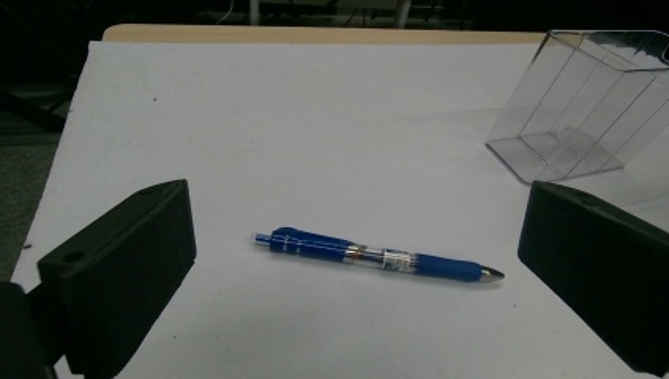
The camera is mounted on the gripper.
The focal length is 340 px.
(1) I want to know how far pixel [302, 245] is from pixel [128, 19]. Measure in inches. Roughly is fine.
Solution: 74
(2) am i right that pixel [128, 19] is further from camera than pixel [127, 261]
Return a boolean.
Solution: True
(3) What's the depth of pixel [160, 351] in this frame (inches)? Roughly is fine.
Solution: 6
